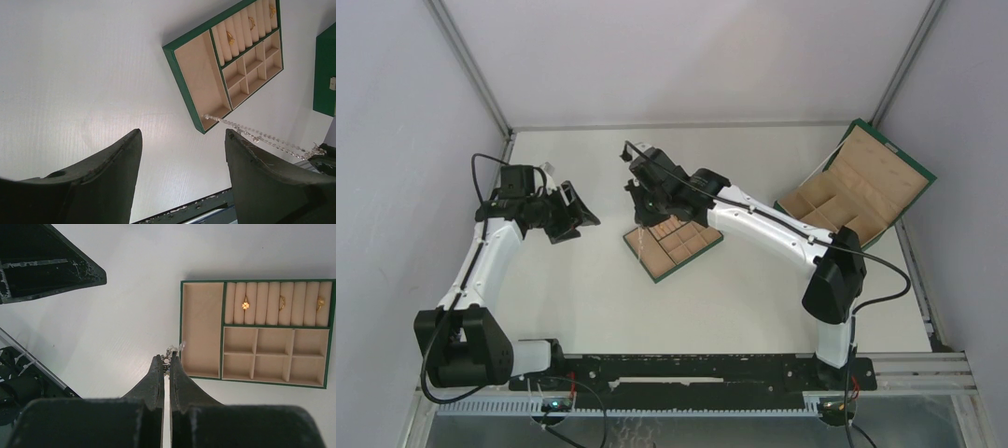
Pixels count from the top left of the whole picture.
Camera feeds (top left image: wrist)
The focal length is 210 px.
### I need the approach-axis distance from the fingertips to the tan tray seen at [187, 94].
13.2 cm.

